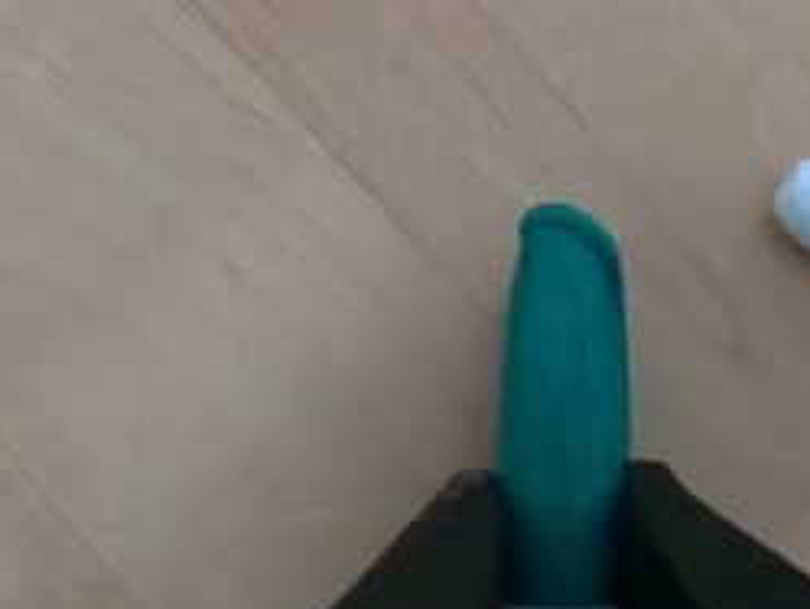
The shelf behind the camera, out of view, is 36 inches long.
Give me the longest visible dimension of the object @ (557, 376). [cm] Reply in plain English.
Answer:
close to 3.5 cm
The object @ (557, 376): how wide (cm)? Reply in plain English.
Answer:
About 1.2 cm, judging by the image.
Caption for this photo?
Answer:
Teal object between dark gripper jaws
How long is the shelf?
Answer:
The shelf is 36 inches long.
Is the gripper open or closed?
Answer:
Closed around an object
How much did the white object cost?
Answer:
The photo doesn't show what the white object cost.
